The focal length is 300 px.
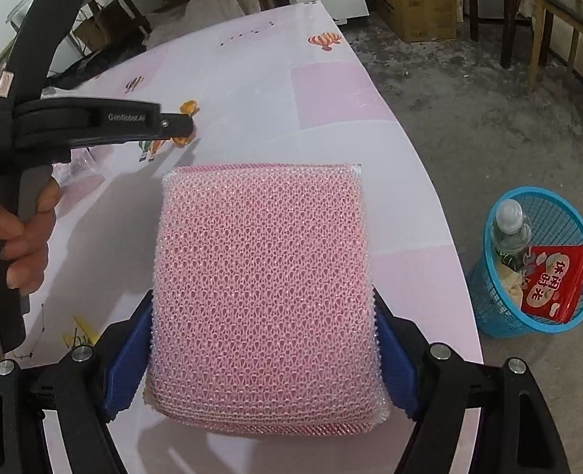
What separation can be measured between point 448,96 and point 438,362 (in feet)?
3.481

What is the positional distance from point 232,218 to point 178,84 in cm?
29.3

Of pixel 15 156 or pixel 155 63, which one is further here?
pixel 155 63

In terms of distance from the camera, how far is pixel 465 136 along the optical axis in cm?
74.9

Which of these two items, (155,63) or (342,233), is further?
(155,63)

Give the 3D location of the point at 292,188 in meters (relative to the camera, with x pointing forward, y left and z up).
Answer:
(0.113, 0.000, 0.018)

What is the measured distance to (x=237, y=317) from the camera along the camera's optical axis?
0.306 ft

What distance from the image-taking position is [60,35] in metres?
0.087

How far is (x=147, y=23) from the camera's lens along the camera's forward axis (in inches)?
38.08

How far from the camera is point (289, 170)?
0.384 feet

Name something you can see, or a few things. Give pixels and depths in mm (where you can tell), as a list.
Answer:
- blue trash basket (538, 265)
- pink mesh sponge (262, 275)
- peel (188, 107): 254 mm

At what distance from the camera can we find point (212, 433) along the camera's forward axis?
0.116 meters

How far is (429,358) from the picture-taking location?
72 millimetres

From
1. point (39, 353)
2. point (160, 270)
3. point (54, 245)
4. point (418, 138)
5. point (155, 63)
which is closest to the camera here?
point (160, 270)

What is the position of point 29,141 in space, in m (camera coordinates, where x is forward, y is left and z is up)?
(0.082, 0.108, 0.038)

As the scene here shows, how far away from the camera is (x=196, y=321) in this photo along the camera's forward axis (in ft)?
0.303

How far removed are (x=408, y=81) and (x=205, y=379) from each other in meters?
1.140
